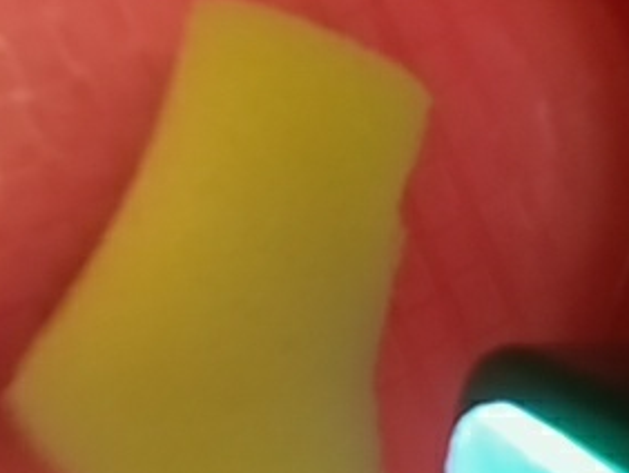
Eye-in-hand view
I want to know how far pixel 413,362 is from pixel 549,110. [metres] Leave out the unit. 0.044
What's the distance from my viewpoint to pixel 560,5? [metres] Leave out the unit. 0.117
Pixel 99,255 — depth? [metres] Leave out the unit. 0.102
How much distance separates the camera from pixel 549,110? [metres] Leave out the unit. 0.119
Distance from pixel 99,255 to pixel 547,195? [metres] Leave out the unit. 0.069
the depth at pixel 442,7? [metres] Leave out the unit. 0.112
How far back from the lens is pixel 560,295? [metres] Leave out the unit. 0.122
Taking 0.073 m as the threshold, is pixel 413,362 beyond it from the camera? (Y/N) Y.
